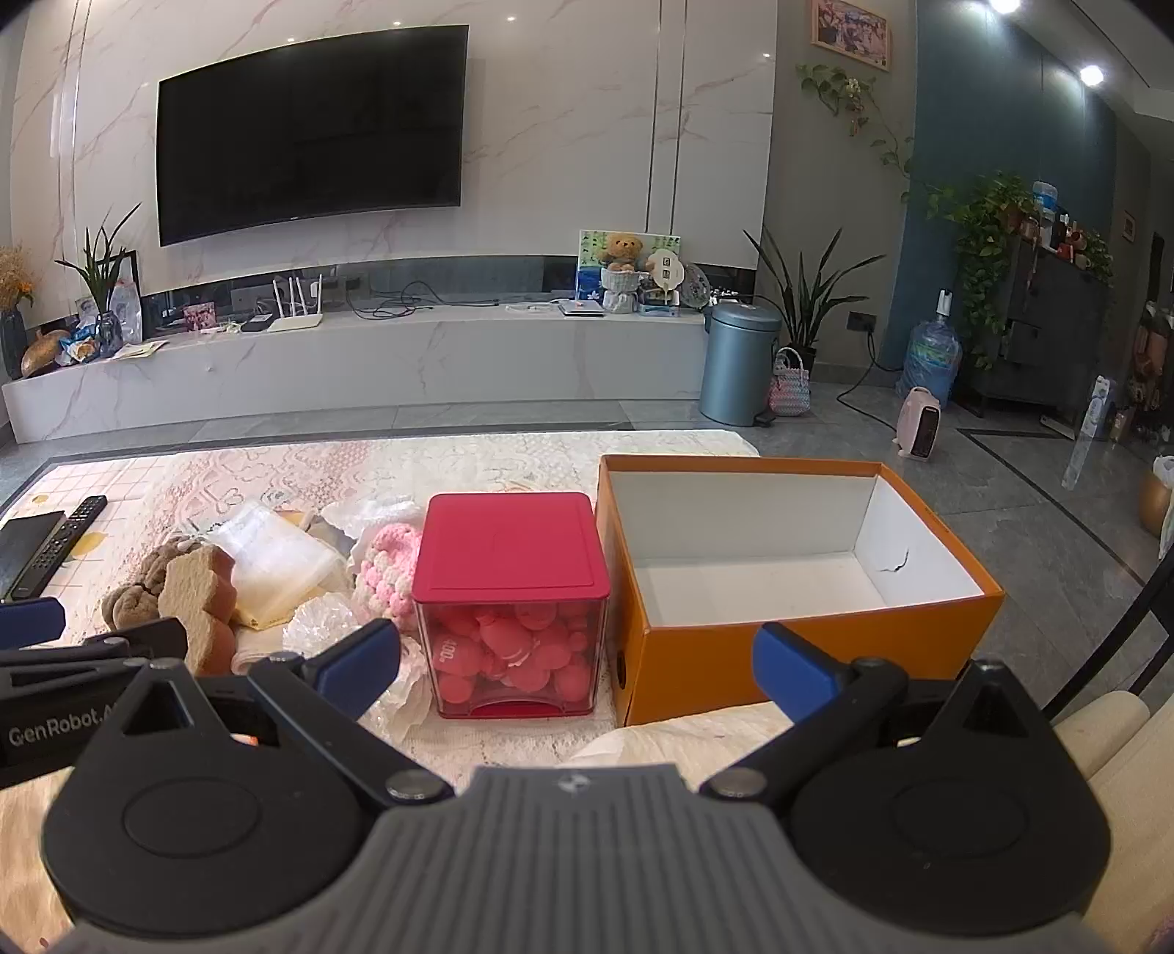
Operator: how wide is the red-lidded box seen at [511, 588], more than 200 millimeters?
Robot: no
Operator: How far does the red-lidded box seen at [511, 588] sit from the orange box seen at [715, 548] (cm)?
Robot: 27 centimeters
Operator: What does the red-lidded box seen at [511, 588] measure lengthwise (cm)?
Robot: 16 centimeters
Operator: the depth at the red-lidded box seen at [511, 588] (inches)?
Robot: 12 inches
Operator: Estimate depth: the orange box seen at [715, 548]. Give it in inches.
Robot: 21 inches
